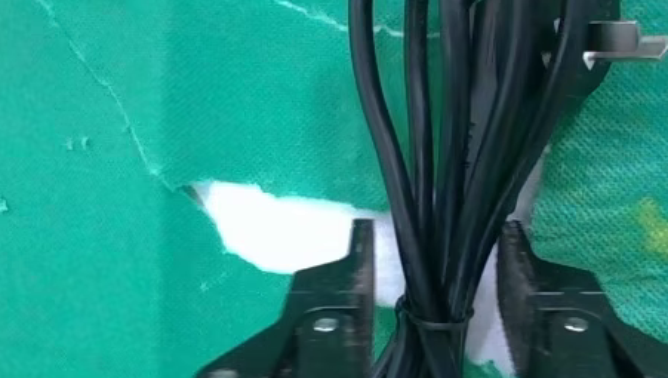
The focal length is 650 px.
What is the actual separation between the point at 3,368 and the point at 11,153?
7.8 centimetres

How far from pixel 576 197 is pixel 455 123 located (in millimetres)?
46

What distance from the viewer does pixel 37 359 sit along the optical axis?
0.236m

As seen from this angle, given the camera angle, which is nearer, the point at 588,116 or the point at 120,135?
the point at 588,116

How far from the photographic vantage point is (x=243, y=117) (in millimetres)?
199

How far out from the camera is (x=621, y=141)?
0.529 ft

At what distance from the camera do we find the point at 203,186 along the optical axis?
206mm

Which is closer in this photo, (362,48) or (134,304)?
(362,48)

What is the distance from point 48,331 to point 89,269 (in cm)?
3.0

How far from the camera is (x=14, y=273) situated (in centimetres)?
23.6

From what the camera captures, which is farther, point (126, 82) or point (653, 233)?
point (126, 82)

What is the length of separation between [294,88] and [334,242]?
0.047 metres

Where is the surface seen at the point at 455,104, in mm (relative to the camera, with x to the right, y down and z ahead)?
(27, -19, 143)

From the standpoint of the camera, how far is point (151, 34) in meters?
0.207

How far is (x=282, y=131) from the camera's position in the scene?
0.196 metres

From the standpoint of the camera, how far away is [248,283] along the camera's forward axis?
20.4 cm

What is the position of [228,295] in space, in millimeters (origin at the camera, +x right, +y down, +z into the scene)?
(-33, 34, 207)
